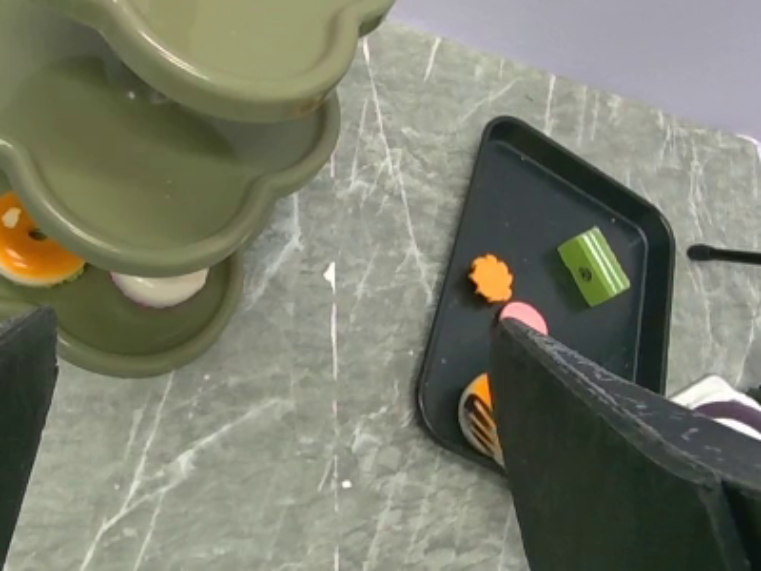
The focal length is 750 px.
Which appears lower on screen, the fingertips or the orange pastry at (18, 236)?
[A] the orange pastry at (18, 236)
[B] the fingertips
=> B
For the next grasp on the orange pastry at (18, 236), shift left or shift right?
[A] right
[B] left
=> B
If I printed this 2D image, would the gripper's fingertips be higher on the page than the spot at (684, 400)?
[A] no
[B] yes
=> B
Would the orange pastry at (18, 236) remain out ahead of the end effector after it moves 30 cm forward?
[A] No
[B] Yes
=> A
